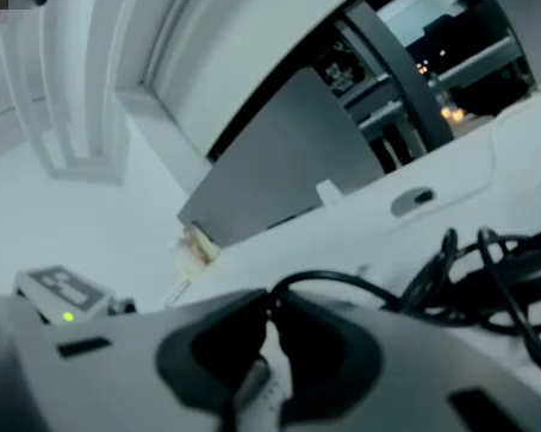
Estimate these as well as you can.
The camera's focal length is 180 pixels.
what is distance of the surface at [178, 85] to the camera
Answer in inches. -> About 28.1 in.
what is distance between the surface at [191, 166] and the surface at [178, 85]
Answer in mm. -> About 427 mm.
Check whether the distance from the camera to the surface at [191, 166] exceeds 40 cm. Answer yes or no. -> Yes.
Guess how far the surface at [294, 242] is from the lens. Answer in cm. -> About 37.2 cm.
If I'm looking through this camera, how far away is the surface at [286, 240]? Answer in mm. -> About 405 mm.
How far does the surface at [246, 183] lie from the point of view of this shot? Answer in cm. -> About 47.2 cm.
